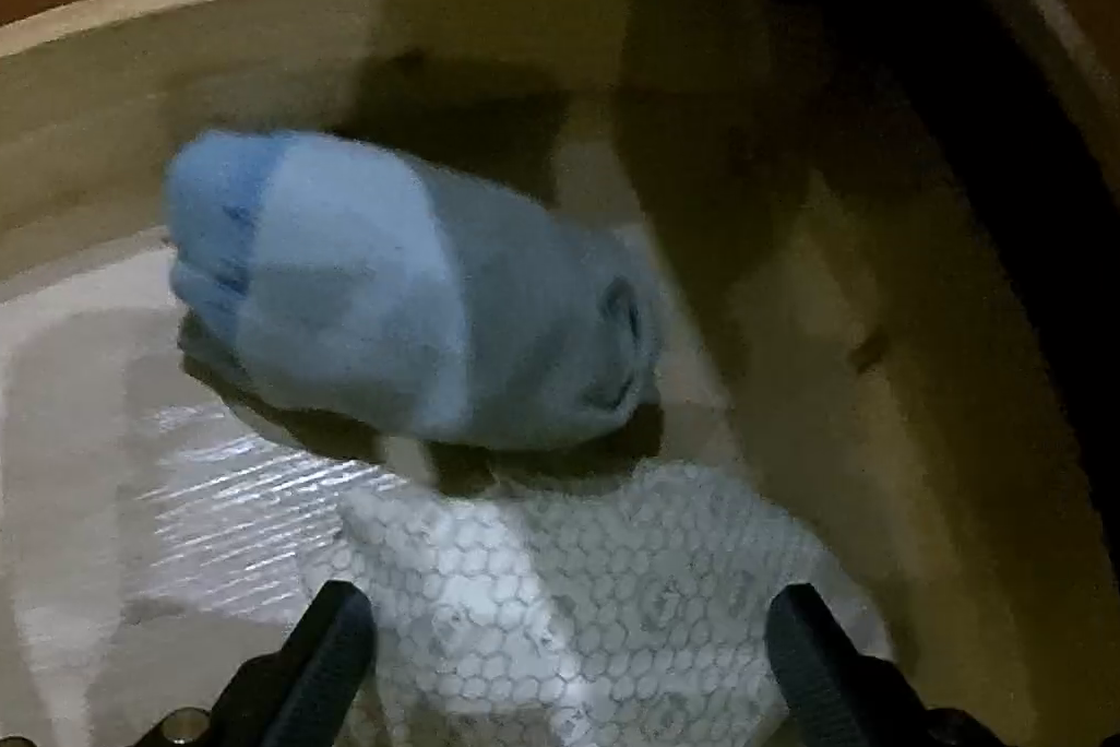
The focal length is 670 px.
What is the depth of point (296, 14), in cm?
10.3
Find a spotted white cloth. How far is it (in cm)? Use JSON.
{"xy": [569, 680], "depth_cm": 12.1}
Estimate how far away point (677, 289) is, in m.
0.19
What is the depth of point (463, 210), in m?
0.12
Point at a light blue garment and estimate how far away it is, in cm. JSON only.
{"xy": [405, 296], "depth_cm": 11.4}
